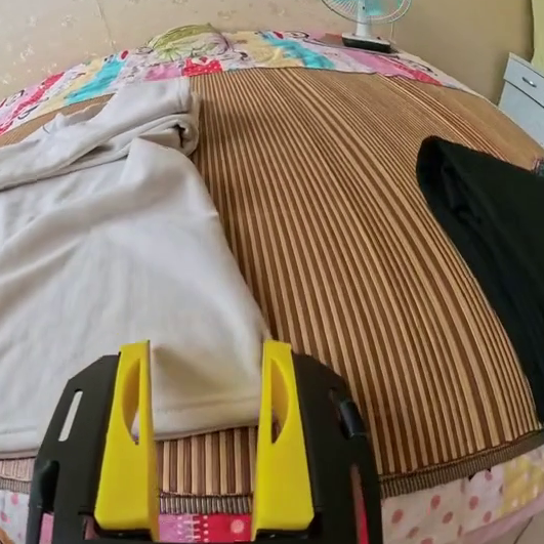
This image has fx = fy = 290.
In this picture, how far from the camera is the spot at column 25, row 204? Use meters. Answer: 0.293 m.
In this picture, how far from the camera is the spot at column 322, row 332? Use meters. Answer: 0.206 m.
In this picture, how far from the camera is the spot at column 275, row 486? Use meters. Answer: 0.057 m.
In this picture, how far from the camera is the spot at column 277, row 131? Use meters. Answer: 0.419 m.
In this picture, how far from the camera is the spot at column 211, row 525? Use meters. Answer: 0.117 m.
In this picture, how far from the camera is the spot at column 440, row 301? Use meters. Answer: 0.238 m.
